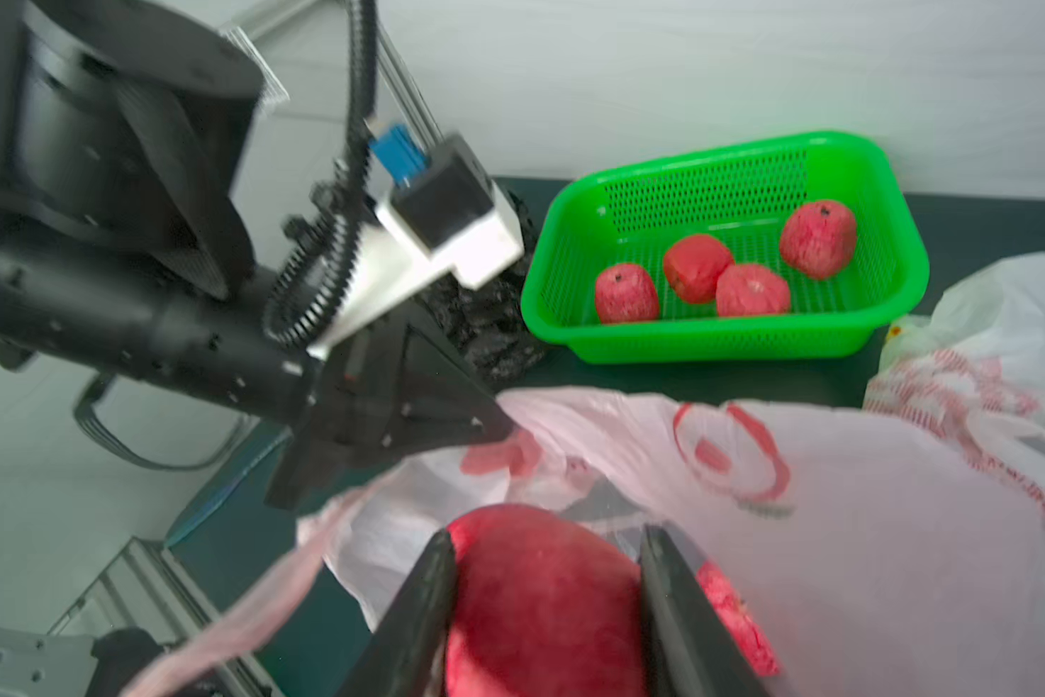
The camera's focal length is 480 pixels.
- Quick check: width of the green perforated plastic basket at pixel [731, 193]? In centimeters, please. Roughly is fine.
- For the green perforated plastic basket at pixel [731, 193], the width is 24 centimeters.
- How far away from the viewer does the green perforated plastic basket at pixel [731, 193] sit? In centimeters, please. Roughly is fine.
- Along the camera's viewing axis, the green perforated plastic basket at pixel [731, 193] is 59 centimeters out.
